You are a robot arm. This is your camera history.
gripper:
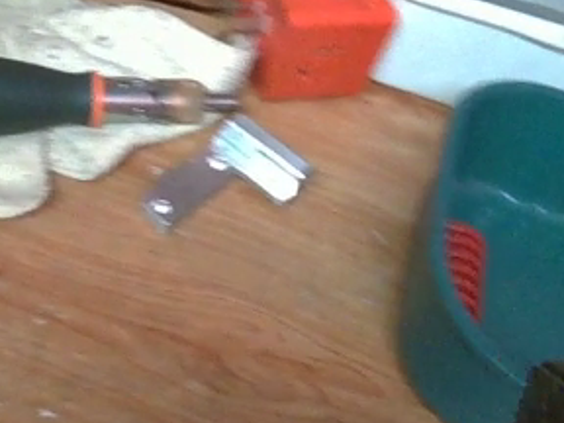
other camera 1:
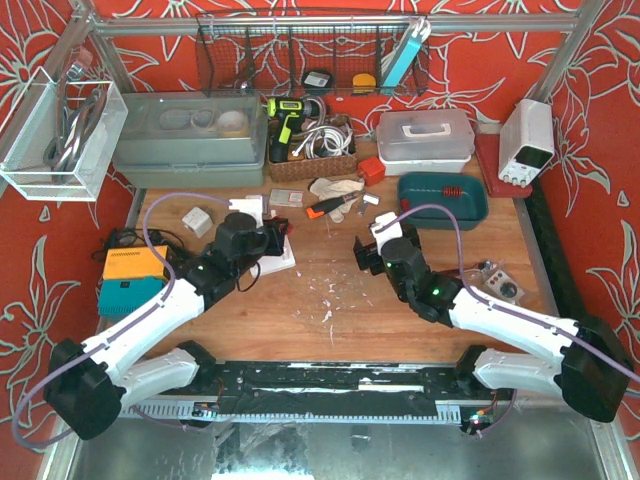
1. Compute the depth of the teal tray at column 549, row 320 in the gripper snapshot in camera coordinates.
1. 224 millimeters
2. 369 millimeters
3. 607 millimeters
2.
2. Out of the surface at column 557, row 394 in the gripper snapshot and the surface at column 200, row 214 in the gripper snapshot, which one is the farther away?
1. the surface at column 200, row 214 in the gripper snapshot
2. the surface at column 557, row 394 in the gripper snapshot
1.
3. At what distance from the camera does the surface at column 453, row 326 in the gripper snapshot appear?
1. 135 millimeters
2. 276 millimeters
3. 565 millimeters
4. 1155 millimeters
2.
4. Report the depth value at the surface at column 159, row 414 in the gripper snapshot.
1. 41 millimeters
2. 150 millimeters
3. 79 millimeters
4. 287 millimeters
4.
